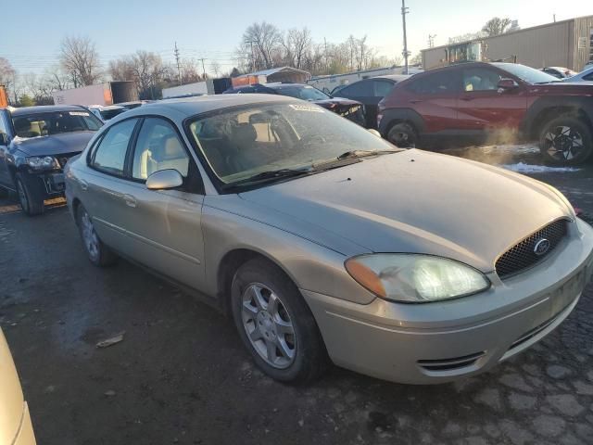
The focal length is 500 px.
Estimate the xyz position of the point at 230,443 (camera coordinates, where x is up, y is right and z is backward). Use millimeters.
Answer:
(-1056, -316, -2371)

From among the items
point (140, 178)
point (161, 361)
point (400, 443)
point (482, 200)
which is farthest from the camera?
point (140, 178)

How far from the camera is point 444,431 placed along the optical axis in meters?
2.27

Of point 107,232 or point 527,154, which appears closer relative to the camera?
point 107,232

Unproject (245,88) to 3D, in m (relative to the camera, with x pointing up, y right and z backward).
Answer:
(4.32, -1.66, -16.02)

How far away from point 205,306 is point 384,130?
654cm

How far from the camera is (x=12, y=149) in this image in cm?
793

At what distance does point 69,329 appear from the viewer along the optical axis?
3.77 m

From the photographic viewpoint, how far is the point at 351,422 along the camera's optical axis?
241 centimetres

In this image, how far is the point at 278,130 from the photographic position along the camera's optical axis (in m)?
3.60

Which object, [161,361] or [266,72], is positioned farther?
[266,72]

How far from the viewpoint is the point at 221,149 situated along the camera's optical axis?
328cm

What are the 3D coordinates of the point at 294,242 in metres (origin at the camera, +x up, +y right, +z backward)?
(-0.10, -0.01, -2.43)

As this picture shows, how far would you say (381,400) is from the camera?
2.55 meters

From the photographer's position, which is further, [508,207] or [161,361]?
[161,361]

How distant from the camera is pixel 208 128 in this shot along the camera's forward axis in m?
3.40

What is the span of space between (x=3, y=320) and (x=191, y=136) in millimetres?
2301

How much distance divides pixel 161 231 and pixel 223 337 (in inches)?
33.7

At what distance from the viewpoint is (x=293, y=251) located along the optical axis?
242cm

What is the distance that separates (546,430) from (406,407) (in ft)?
2.04

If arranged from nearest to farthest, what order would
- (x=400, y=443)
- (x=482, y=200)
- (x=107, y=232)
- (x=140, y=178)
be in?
(x=400, y=443)
(x=482, y=200)
(x=140, y=178)
(x=107, y=232)

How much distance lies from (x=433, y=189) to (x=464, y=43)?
32.8 m

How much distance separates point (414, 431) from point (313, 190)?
1339 mm
